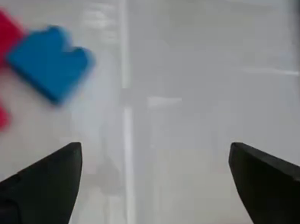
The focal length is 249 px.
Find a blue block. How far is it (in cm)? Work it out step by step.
Position in the image: (50, 62)
Edges: (24, 37), (78, 84)
Size in pixels = √((78 - 24)² + (84 - 37)²) = 72 px
Real size ≈ 6.4 cm
Distance = focal length × real size / size in pixels = 249 × 6.4 / 72 = 22.1 cm
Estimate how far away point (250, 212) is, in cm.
9.3
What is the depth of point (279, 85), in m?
0.33
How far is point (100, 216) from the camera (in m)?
0.24
